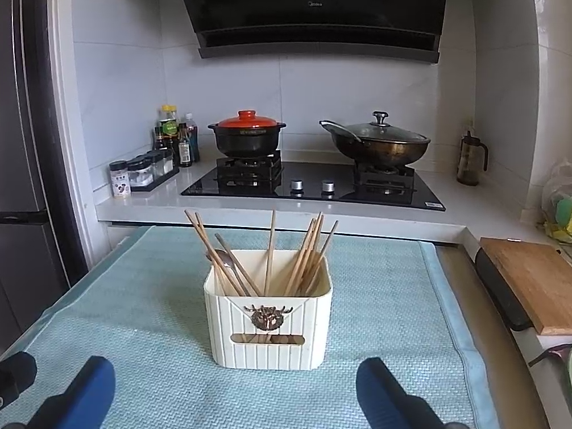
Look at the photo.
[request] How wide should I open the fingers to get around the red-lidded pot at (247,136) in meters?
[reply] About 0.208 m
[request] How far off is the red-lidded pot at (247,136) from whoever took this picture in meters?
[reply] About 1.038 m
